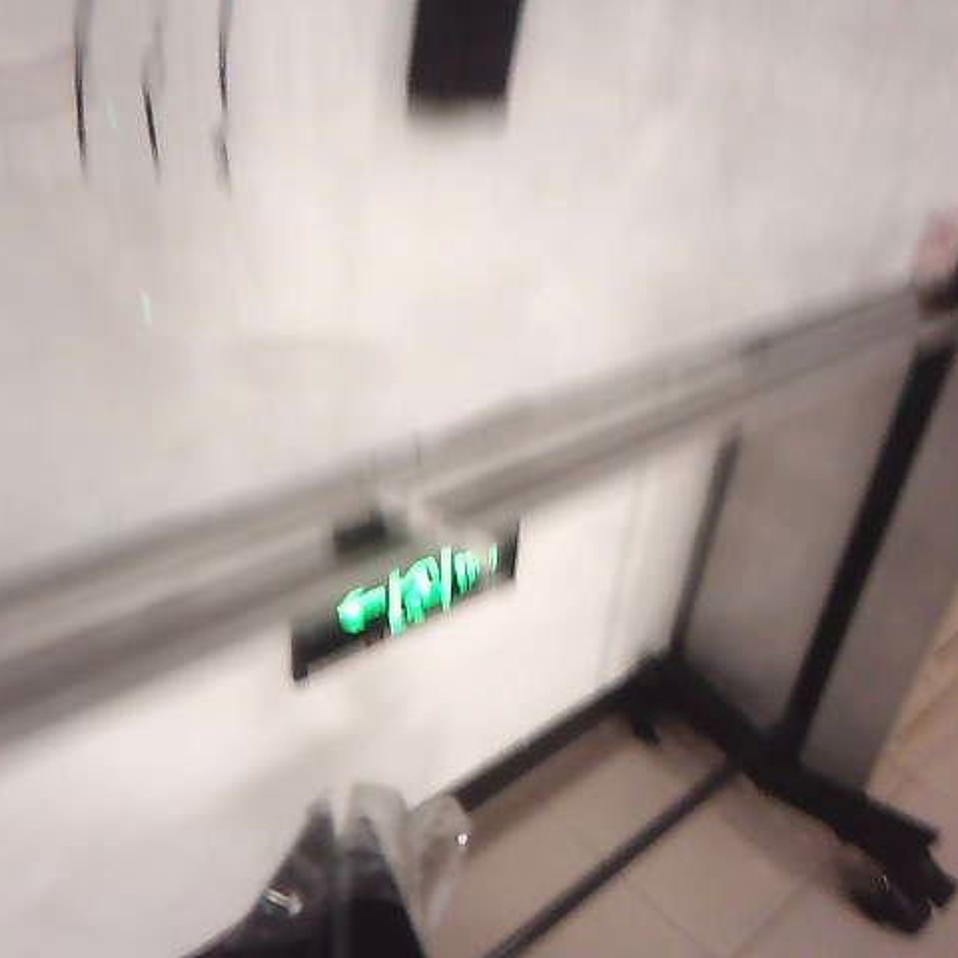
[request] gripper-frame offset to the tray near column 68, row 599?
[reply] It's 178 mm left, 203 mm down and 317 mm forward.
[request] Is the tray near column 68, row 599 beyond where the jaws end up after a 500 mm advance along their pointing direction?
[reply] No
